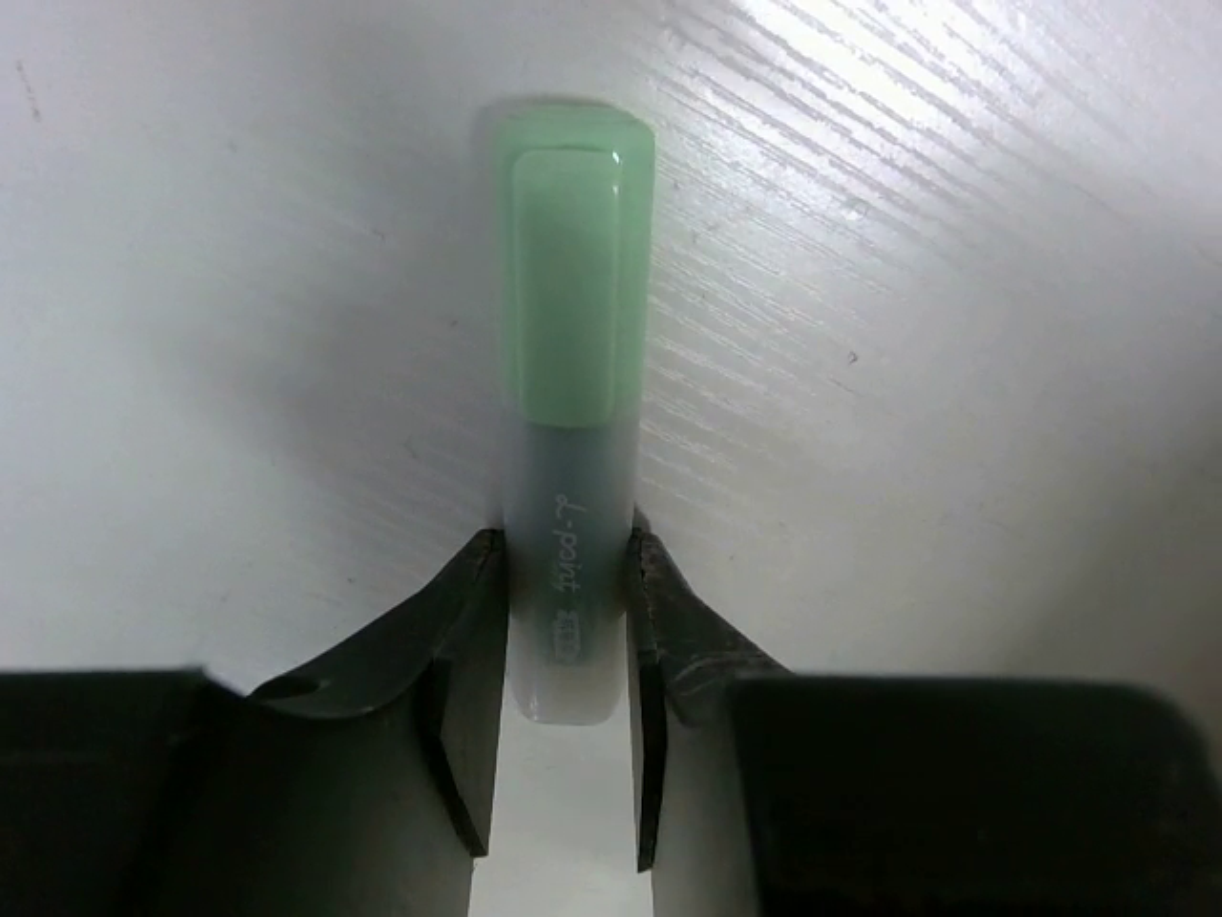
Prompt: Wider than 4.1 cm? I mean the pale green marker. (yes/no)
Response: no

